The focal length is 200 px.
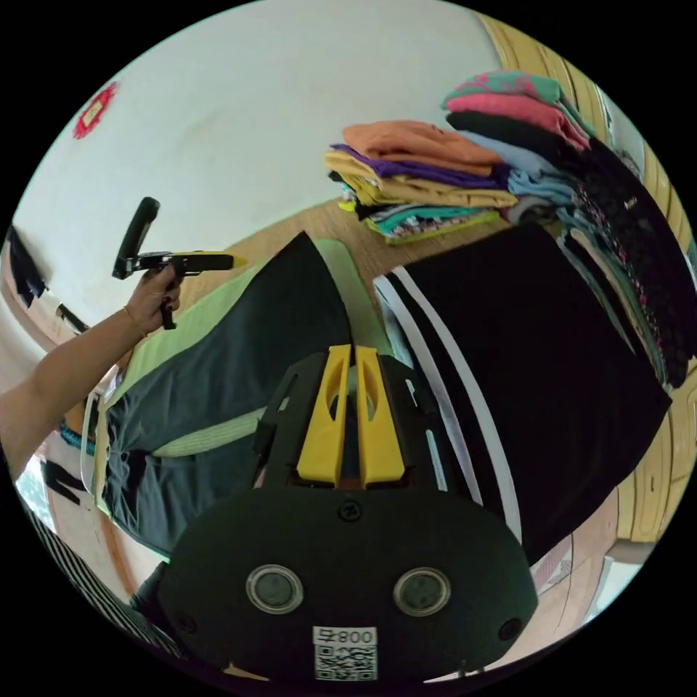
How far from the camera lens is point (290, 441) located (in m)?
0.067

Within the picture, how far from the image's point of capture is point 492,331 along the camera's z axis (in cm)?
15.6

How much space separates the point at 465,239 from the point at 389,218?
194mm

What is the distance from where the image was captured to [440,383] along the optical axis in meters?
0.150

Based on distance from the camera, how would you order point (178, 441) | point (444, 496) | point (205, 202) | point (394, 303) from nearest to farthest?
1. point (444, 496)
2. point (394, 303)
3. point (178, 441)
4. point (205, 202)

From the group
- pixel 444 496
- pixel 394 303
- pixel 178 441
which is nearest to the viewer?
pixel 444 496

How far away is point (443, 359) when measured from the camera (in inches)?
6.11

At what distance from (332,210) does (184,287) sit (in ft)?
2.392

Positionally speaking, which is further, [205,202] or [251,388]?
[205,202]

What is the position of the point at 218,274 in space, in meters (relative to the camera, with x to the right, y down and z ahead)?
(-0.498, -0.297, 0.633)

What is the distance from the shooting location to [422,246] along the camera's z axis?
0.418 metres

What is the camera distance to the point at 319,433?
2.79 inches

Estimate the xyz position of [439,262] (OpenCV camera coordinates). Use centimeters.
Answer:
(10.1, -10.7, 21.0)

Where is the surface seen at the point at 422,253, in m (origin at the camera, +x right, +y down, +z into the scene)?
(0.156, -0.226, 0.408)

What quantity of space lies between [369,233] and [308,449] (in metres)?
0.562

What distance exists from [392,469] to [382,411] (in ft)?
0.079

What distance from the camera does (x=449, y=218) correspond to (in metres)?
0.388

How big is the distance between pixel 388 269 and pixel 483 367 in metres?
0.321

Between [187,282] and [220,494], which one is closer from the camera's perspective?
[220,494]

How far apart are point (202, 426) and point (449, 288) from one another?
19.41 inches

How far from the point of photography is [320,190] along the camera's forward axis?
2.108ft

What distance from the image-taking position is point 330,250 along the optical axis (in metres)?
0.489

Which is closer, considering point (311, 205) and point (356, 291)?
point (356, 291)
